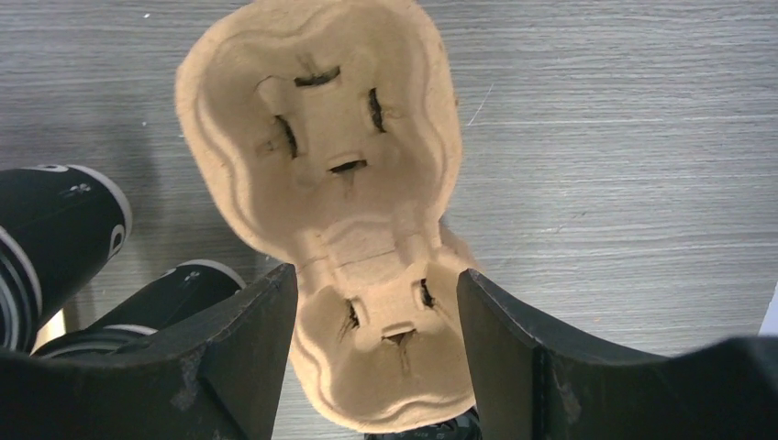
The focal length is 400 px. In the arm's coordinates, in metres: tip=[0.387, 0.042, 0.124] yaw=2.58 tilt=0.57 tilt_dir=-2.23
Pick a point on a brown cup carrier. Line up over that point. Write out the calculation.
Brown cup carrier: at (316, 101)
Going straight down, the gripper lands at: (372, 242)
Error right in the image ~ -0.026 m
Error up in the image ~ 0.062 m
Image right, in the arm's axes = (cos(yaw), sin(yaw)) = (cos(2.58), sin(2.58)) = (-0.846, 0.533)
Image up, in the arm's axes = (-sin(yaw), cos(yaw)) = (-0.533, -0.846)
Move = error right * image right + error up * image up = -0.026 * (-0.846, 0.533) + 0.062 * (-0.533, -0.846) = (-0.011, -0.066) m
Goal = tip + move = (0.387, 0.042) + (-0.011, -0.066) = (0.376, -0.024) m
Length of the move = sqrt((-0.011)**2 + (-0.066)**2) = 0.067 m
Lined up before moving (within 0.02 m)? 0.067 >= 0.02, so no
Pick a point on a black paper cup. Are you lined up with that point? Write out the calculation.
Black paper cup: at (66, 213)
Going straight down, the gripper lands at: (372, 242)
Error right in the image ~ -0.148 m
Error up in the image ~ 0.011 m
Image right, in the arm's axes = (cos(yaw), sin(yaw)) = (cos(2.58), sin(2.58)) = (-0.846, 0.533)
Image up, in the arm's axes = (-sin(yaw), cos(yaw)) = (-0.533, -0.846)
Move = error right * image right + error up * image up = -0.148 * (-0.846, 0.533) + 0.011 * (-0.533, -0.846) = (0.119, -0.088) m
Goal = tip + move = (0.387, 0.042) + (0.119, -0.088) = (0.506, -0.046) m
Length of the move = sqrt(0.119**2 + (-0.088)**2) = 0.148 m
Lined up (within 0.02 m)? 0.148 >= 0.02, so no
